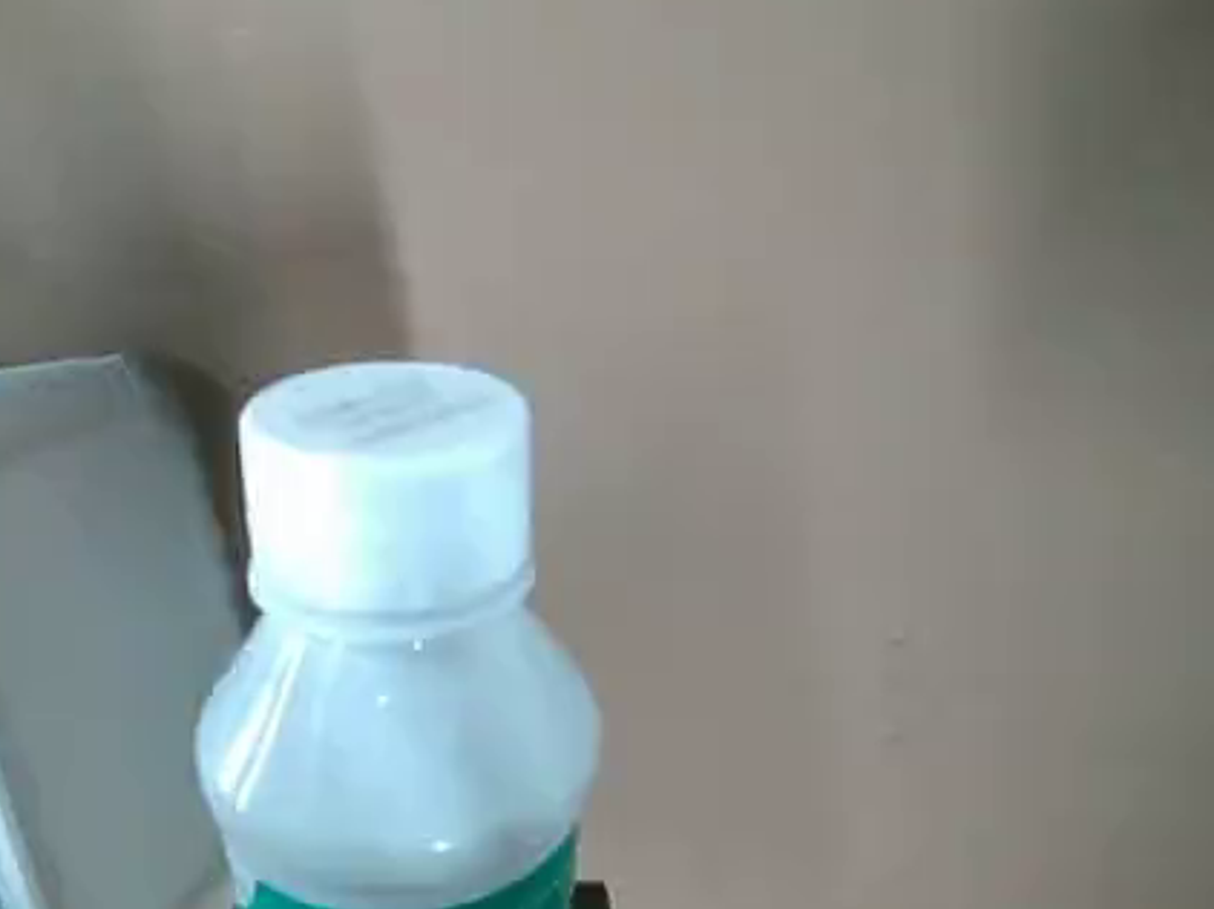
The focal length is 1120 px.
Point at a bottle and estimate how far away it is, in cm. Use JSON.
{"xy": [395, 743], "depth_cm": 10.4}
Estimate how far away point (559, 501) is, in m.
0.316
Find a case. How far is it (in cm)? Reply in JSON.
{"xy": [70, 599], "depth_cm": 27.5}
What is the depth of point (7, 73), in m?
0.321
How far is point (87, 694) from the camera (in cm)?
27.8
